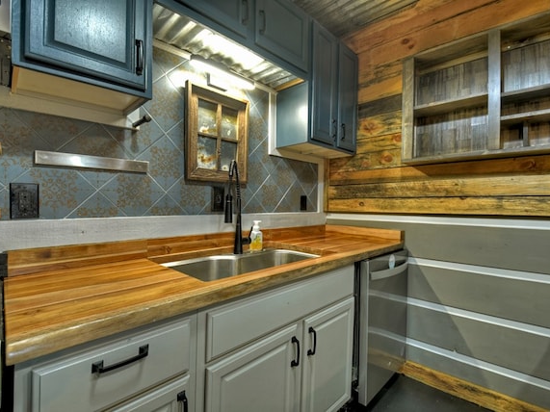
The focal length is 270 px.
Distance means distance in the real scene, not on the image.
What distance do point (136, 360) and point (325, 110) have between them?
5.86 feet

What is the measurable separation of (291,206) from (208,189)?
75cm

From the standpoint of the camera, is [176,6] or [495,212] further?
[495,212]

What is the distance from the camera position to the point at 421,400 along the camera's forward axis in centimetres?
172

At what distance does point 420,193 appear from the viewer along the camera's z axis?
195 centimetres

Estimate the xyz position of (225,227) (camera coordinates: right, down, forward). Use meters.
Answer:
(-0.31, 0.14, 1.73)

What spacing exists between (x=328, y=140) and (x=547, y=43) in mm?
1323

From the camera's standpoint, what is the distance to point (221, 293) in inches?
34.9

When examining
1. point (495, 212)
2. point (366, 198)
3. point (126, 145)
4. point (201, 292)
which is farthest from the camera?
point (366, 198)

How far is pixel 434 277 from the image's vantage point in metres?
1.89

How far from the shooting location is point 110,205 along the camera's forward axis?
4.26 feet

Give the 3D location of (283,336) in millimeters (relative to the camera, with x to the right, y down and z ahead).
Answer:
(37, 548, 1142)

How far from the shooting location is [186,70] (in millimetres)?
1548

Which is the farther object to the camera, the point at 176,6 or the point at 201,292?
the point at 176,6

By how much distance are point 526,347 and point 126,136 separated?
250 cm

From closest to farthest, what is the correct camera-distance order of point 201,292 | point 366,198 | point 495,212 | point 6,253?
1. point 201,292
2. point 6,253
3. point 495,212
4. point 366,198

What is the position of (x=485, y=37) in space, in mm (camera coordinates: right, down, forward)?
(1268, -1015, 1606)

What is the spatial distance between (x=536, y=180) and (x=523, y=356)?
103cm

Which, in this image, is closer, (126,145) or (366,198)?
(126,145)

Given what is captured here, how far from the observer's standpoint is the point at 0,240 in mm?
1052

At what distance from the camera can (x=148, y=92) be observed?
1.11m

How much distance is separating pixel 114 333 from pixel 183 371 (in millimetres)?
265

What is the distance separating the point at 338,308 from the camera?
142cm
